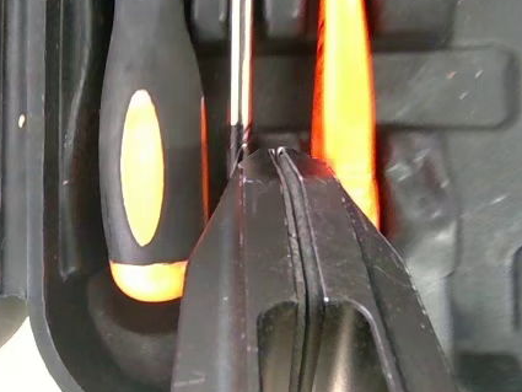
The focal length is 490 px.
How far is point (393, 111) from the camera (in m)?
0.114
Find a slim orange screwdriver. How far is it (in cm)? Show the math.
Position in the image: (343, 108)
Opposite edges: (318, 36), (368, 34)
Size in pixels = √((368 - 318)² + (36 - 34)²) = 50 px
True size ≈ 1.0 cm
Depth = focal length × true size / size in pixels = 490 × 1.0 / 50 = 9.8 cm
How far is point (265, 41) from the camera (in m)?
0.110
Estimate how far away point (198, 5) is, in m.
0.109
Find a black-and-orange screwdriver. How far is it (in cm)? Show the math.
Position in the image: (152, 117)
Opposite edges: (106, 73), (198, 73)
Size in pixels = 198 - 106 = 92 px
True size ≈ 2.0 cm
Depth = focal length × true size / size in pixels = 490 × 2.0 / 92 = 10.7 cm
